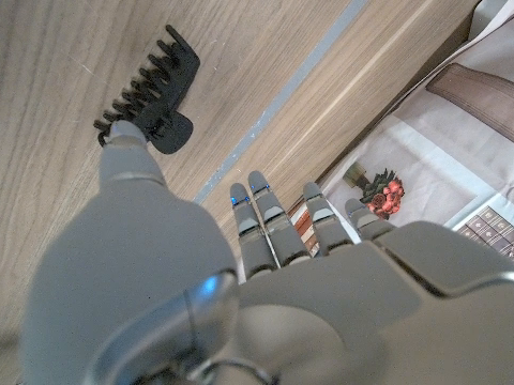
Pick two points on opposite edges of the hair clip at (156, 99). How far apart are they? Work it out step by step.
True size ≈ 6.1 cm
Opposite edges: (131, 81), (193, 128)
Apparent size = sqrt((193 - 131)^2 + (128 - 81)^2) = 78 px
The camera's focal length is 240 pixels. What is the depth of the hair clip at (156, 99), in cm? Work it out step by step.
Depth = focal length * true size / apparent size = 240 * 6.1 / 78 = 18.8 cm
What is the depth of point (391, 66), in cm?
37.3
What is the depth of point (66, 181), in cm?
23.7
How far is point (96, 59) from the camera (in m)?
0.178
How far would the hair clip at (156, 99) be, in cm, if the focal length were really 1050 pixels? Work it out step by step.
Depth = focal length * true size / apparent size = 1050 * 6.1 / 78 = 82.1 cm
